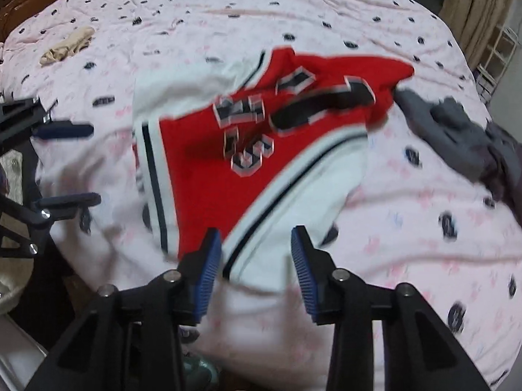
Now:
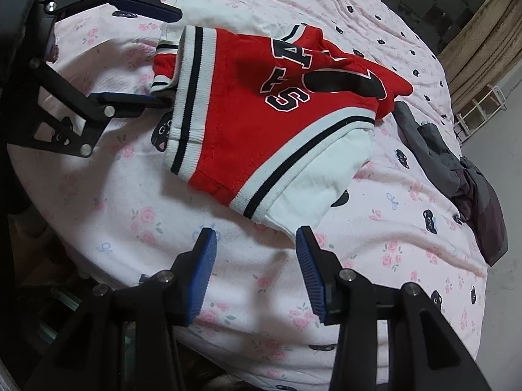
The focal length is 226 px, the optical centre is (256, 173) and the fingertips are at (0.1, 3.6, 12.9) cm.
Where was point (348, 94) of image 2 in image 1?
[324, 119]
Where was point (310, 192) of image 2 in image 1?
[283, 248]
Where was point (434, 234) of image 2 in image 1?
[453, 240]
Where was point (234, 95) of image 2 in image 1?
[194, 178]
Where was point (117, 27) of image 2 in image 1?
[98, 119]
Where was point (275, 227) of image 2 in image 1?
[252, 285]
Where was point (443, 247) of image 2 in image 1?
[464, 254]
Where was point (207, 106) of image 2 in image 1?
[172, 197]
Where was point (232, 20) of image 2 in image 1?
[191, 79]
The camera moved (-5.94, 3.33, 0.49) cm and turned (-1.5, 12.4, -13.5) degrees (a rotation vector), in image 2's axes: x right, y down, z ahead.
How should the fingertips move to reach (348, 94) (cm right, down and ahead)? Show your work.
In image 1: (324, 119)
Lens distortion: too large to triangulate
Estimated depth ≈ 19.3 cm
Right of the camera ≈ 8.7 cm
Down from the camera ≈ -7.5 cm
From the fingertips = (right, down, depth) - fingertips = (8.7, -7.5, 19.3) - (0.1, 3.6, 12.9) = (8.6, -11.1, 6.4) cm
Between the fingers? no
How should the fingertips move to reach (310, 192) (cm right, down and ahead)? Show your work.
In image 1: (283, 248)
Lens distortion: small
Without the rotation = (283, 248) rotated by (1.5, -12.4, 13.5) degrees = (217, 240)
Shift in x = 217 - 310 = -93 px
Pixels from centre = 217 - 256 = -39 px
Depth = (focal length * move right - pixels from centre * move ahead) / shift = (226 * (-5.94) - (-39) * 0.49) / (-93) = (-1342.44 - (-19.11)) / (-93) = -1323.33 / (-93) = 14.2 cm
Right of the camera = (x - centre x) * depth / focal length = (310 - 256) * 14.2 / 226 = 3.4 cm
Down from the camera = (y - centre y) * depth / focal length = (192 - 173) * 14.2 / 226 = 1.2 cm
From the fingertips = (right, down, depth) - fingertips = (3.4, 1.2, 14.2) - (0.1, 3.6, 12.9) = (3.3, -2.4, 1.3) cm
Between the fingers? no
